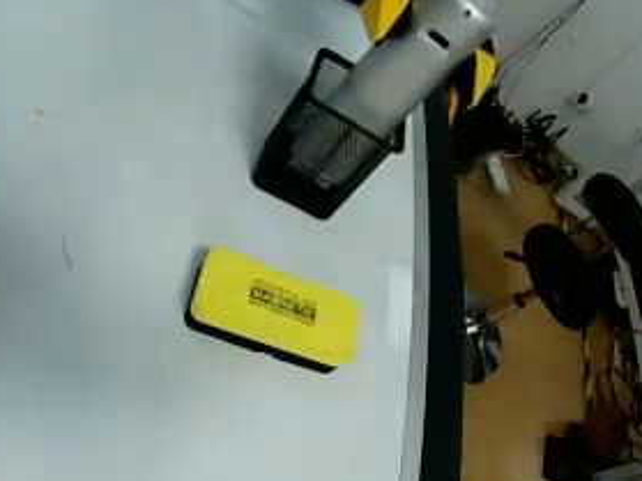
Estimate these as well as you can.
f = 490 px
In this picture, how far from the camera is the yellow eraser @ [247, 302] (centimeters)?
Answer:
It's about 29.6 cm away.
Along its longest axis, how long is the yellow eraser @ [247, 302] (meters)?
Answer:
0.109 m.
